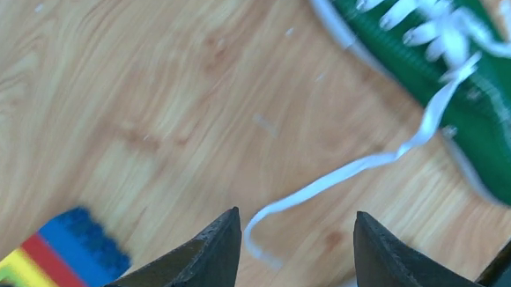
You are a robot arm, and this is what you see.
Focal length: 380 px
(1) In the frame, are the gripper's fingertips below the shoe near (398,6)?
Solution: Yes
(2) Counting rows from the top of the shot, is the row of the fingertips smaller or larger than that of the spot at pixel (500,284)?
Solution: Smaller
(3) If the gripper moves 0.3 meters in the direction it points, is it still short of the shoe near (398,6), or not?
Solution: No
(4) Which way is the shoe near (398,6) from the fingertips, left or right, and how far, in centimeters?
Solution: right 6.0
